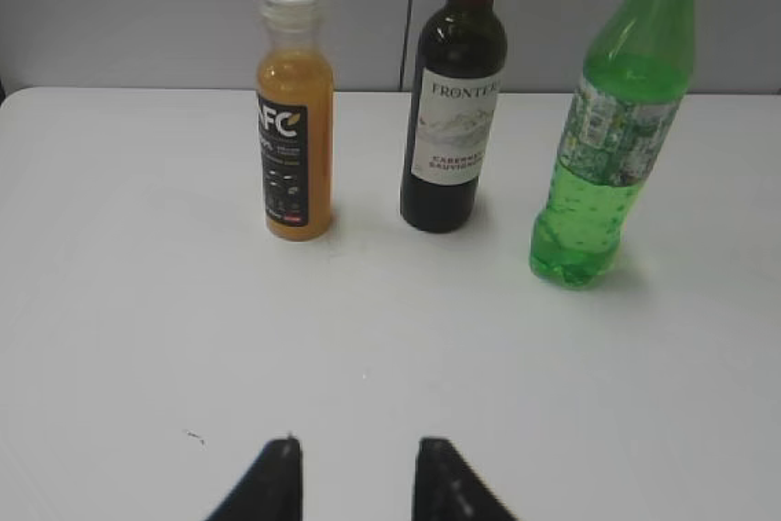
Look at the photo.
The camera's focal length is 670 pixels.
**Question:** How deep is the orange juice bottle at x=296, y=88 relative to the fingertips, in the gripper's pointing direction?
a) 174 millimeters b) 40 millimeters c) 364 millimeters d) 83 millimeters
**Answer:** c

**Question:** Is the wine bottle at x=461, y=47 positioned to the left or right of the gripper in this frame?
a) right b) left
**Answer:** a

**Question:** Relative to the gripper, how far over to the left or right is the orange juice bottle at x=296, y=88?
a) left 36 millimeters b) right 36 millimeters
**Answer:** a

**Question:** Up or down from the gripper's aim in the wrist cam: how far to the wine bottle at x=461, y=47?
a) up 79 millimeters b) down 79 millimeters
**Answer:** a

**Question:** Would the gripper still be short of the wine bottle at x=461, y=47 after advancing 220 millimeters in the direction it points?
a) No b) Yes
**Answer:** b

